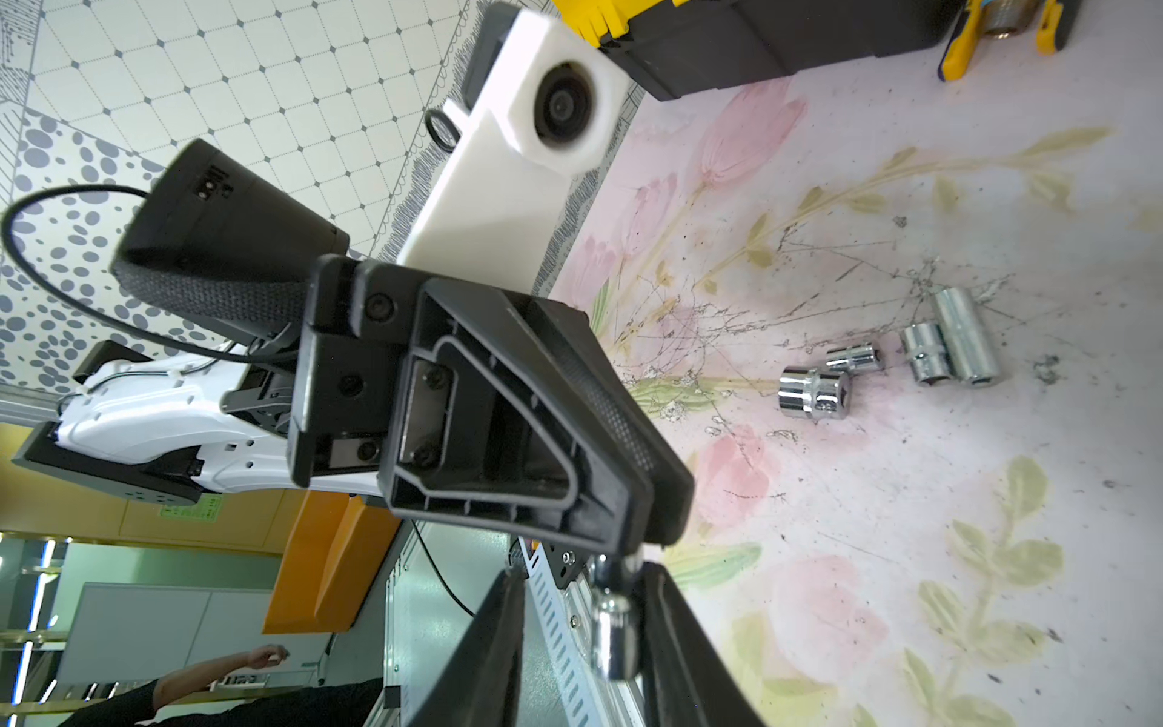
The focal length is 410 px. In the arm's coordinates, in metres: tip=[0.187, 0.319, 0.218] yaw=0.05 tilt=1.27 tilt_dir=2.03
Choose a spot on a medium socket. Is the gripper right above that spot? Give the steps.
Medium socket: at (813, 392)
Spot straight below the gripper: (914, 628)
Gap right in the picture ≈ 0.004 m
Gap up in the picture ≈ 0.112 m
Picture right, in the arm's axes = (cos(yaw), sin(yaw)) = (cos(0.05), sin(0.05)) = (0.999, 0.050)
Picture up, in the arm's axes = (-sin(yaw), cos(yaw)) = (-0.050, 0.999)
Move = gap right × picture right + gap up × picture up = 0.004 × (0.999, 0.050) + 0.112 × (-0.050, 0.999) = (-0.002, 0.112) m
Target = tip + move = (0.187, 0.319) + (-0.002, 0.112) = (0.185, 0.431) m
Distance to move = √((-0.002)² + 0.112²) = 0.112 m
Lined up (within 0.02 m)? 0.112 ≥ 0.02, so no
